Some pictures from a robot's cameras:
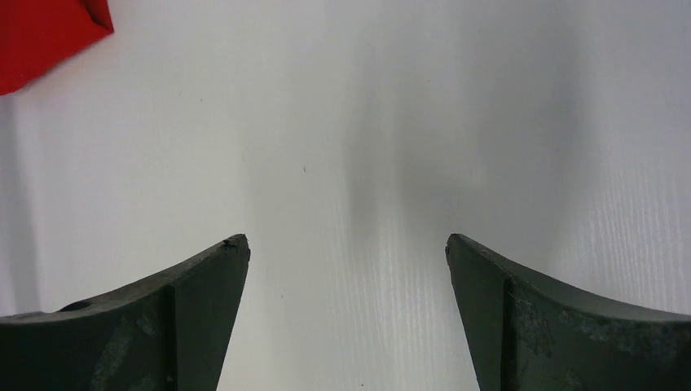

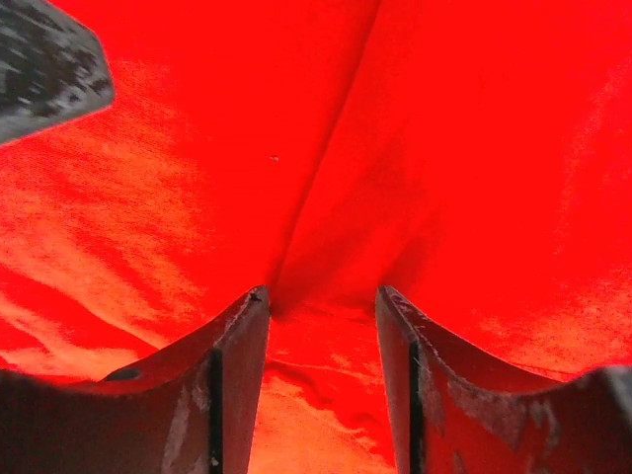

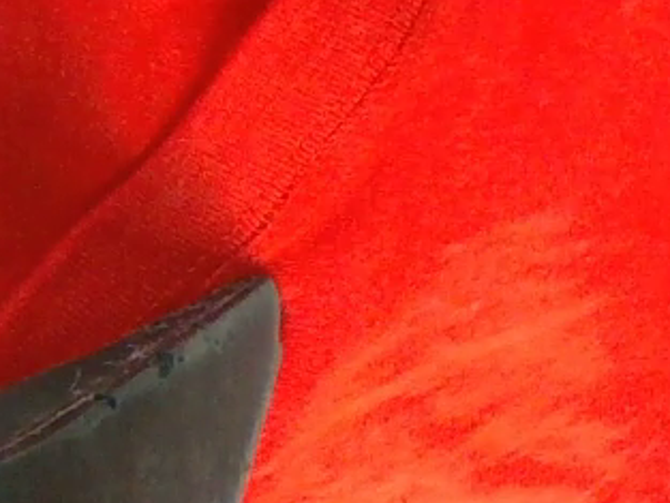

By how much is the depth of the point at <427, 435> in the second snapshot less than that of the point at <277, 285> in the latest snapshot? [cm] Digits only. 8.6
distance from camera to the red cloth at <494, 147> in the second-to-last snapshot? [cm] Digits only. 12.8
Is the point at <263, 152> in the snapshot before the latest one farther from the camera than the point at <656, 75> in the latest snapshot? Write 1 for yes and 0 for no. 0
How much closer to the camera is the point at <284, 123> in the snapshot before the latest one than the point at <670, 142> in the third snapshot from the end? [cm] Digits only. 6.2
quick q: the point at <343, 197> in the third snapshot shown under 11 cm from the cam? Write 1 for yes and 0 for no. 0
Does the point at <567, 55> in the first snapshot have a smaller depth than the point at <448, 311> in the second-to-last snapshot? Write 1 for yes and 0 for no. 0
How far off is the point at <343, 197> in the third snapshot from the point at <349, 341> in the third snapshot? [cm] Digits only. 2.7
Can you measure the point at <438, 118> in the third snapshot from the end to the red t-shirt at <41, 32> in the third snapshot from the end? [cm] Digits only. 43.8
